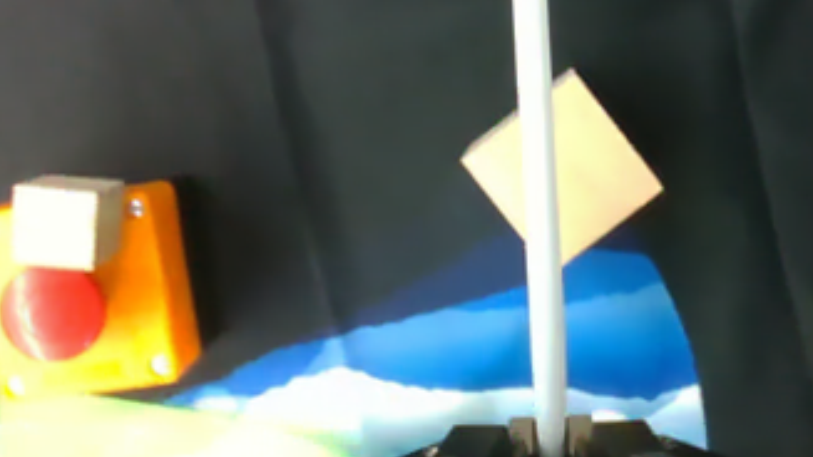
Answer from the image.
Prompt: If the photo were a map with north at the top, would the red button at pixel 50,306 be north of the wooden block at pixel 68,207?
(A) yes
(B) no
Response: (B)

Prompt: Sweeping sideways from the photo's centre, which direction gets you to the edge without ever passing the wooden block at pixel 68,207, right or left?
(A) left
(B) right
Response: (B)

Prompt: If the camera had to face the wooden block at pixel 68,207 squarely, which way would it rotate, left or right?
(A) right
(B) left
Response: (B)

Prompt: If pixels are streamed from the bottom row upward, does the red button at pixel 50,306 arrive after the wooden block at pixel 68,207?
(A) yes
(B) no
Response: (B)

